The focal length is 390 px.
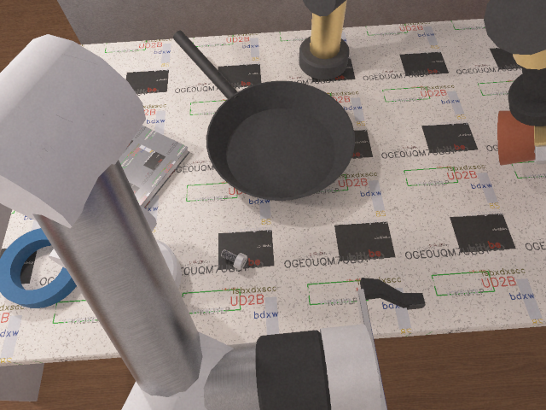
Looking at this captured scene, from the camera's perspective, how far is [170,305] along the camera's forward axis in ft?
0.96

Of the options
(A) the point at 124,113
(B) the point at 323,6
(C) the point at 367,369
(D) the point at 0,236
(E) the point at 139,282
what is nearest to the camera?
(A) the point at 124,113

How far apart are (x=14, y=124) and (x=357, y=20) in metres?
0.90

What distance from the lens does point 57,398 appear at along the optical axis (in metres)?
1.09

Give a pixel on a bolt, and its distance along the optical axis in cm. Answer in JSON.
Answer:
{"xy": [235, 259], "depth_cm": 56.6}

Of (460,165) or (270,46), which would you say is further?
(270,46)

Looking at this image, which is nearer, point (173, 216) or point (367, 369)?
point (367, 369)

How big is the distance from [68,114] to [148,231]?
0.321ft

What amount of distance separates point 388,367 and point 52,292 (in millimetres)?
912

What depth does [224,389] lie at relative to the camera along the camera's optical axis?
32.1 cm

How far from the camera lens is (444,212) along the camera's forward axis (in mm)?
611

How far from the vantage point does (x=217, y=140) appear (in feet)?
2.15

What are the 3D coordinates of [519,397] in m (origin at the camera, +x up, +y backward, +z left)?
(-0.522, -1.063, -0.670)

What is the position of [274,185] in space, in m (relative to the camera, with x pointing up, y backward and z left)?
(0.031, -0.636, -0.002)

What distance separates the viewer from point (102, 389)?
1097mm

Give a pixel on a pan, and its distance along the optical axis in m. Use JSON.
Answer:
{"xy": [275, 135], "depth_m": 0.684}

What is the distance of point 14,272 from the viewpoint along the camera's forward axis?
0.57 metres

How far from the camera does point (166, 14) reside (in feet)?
2.92

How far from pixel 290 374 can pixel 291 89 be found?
0.51m
